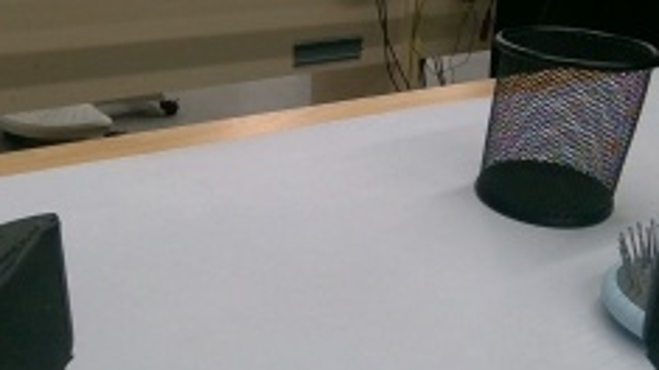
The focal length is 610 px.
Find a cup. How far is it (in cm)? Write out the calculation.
Pixel: (576, 71)
Edges: (492, 117), (631, 136)
Span in the image = √((631 − 492)² + (136 − 117)²) = 140 px
Actual span ≈ 7.5 cm
Depth = focal length × actual span / span in the image = 610 × 7.5 / 140 = 32.7 cm
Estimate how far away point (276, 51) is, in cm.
160.6
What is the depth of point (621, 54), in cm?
35.1
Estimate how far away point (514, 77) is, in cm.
33.4
